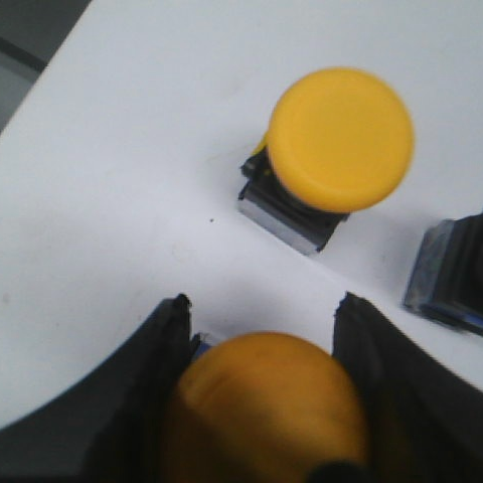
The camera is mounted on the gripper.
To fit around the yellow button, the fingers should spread 39 mm.
